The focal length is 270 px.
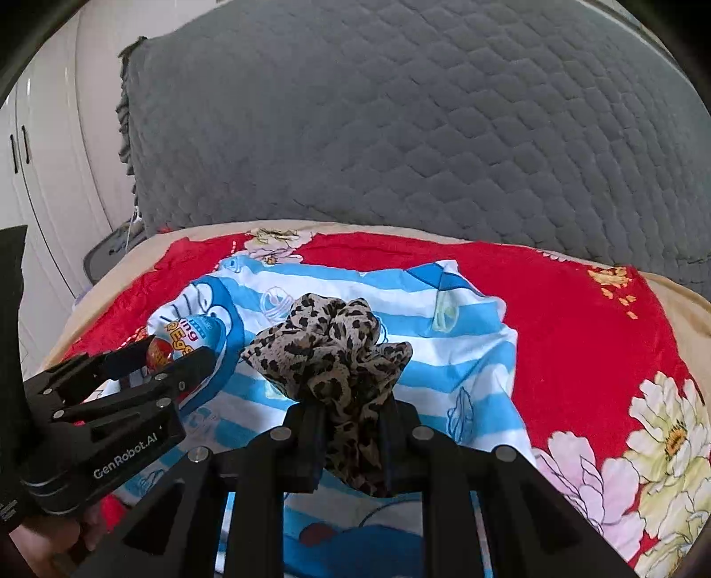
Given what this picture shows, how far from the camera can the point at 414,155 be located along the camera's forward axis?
1.205 ft

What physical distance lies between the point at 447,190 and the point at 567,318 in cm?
27.0

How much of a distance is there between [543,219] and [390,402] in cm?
44.5

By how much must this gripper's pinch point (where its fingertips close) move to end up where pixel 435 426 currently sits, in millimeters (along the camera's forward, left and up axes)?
(44, -56, -44)

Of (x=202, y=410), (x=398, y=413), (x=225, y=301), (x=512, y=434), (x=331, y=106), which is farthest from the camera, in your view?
(x=331, y=106)

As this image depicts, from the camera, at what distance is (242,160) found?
0.428m

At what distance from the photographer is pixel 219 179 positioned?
1.503 feet

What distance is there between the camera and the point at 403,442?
7.3 cm

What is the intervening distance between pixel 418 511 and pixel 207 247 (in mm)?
447

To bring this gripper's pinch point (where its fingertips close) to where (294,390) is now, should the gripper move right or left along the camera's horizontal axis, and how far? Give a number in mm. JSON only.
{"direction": "left", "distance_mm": 23}

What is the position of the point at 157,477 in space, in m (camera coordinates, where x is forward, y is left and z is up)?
(0.142, 0.155, -0.132)

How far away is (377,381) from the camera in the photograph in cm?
9.4

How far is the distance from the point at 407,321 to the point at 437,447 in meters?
0.160

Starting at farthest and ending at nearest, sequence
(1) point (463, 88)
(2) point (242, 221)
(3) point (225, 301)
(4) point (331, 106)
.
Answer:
(2) point (242, 221)
(4) point (331, 106)
(1) point (463, 88)
(3) point (225, 301)

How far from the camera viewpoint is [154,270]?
377 millimetres

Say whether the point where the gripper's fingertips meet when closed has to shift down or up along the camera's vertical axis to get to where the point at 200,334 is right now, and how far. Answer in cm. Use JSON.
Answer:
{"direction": "up", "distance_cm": 2.1}

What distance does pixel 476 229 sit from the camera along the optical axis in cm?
40.6

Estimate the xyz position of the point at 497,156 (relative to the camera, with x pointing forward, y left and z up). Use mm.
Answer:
(329, -222, 238)

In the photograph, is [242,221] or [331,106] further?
[242,221]

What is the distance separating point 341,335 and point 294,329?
19 millimetres

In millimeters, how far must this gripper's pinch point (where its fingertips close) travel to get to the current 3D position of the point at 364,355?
35

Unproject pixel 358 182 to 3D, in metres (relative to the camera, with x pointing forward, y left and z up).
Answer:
(0.414, -0.007, 0.211)

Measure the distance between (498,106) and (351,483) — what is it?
476 mm

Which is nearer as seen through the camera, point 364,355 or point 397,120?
point 364,355

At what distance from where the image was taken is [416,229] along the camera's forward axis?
1.420 ft

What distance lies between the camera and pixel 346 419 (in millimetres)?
92

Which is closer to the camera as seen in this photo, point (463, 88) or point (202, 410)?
point (202, 410)
